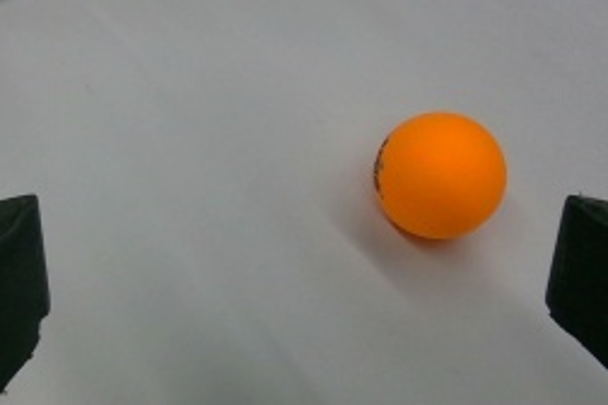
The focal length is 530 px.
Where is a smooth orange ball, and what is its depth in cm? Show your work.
Pixel: (440, 162)
Edge pixels: (375, 175), (505, 175)
Size in pixels = 505 - 375 = 130 px
Actual size ≈ 3.7 cm
Depth = focal length · actual size / size in pixels = 530 · 3.7 / 130 = 15.1 cm
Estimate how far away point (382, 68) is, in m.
0.217
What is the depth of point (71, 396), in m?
0.145
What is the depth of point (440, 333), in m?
0.159
